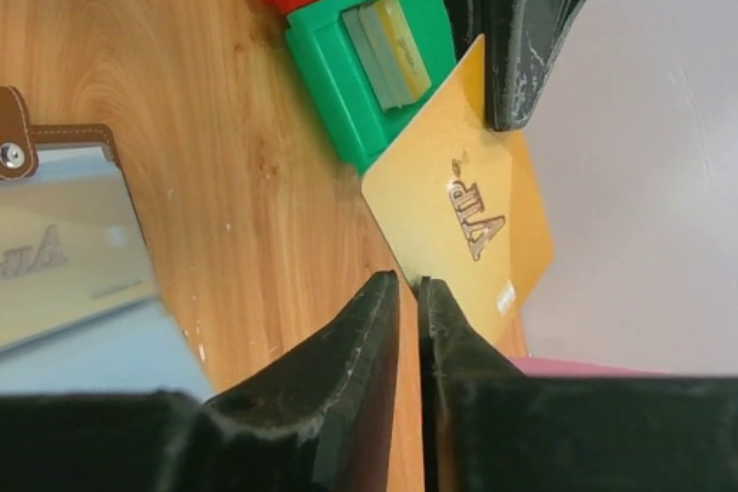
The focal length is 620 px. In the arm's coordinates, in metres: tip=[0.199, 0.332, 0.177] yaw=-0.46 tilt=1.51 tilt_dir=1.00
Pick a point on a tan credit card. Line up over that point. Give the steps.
Tan credit card: pixel (26, 253)
Spot straight below the gripper: (23, 379)
Offset right in the image: about -0.015 m
Offset up in the image: about 0.043 m
Image right, in the arm's axes = (cos(yaw), sin(yaw)) = (cos(-0.46), sin(-0.46)) = (0.896, -0.444)
Image up, in the arm's axes = (-sin(yaw), cos(yaw)) = (0.444, 0.896)
Move = offset right * image right + offset up * image up = -0.015 * (0.896, -0.444) + 0.043 * (0.444, 0.896) = (0.006, 0.045) m
Goal = tip + move = (0.199, 0.332) + (0.006, 0.045) = (0.205, 0.377) m
Distance to move = sqrt(0.006^2 + 0.045^2) = 0.045 m
Lined up to begin with (within 0.02 m)? 0.045 >= 0.02, so no
